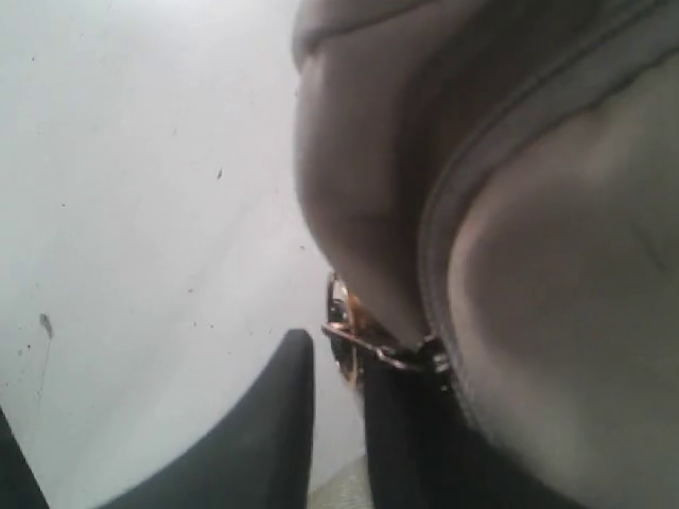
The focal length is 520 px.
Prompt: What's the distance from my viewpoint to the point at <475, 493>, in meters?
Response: 0.062 m.

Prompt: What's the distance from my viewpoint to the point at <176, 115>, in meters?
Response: 0.286 m.

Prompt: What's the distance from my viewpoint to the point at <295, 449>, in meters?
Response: 0.081 m.

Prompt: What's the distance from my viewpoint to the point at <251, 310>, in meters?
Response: 0.247 m.

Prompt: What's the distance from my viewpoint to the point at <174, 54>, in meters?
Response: 0.291 m.

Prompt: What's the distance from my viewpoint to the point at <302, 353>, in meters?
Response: 0.103 m.

